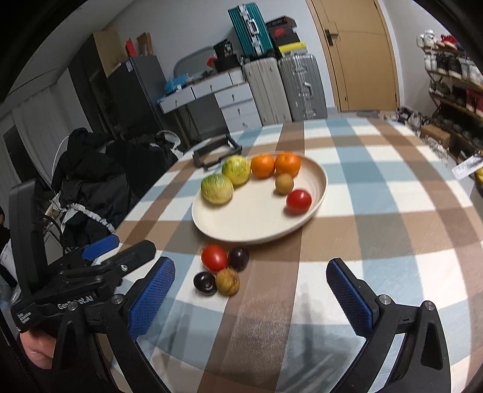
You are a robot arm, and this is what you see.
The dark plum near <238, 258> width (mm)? ~23 mm
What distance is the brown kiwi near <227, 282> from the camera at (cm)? ~17.9 cm
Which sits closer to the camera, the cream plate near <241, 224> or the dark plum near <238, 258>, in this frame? the dark plum
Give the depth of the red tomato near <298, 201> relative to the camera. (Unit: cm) ~23.2 cm
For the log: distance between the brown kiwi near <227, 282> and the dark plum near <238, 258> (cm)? ~3.3 cm
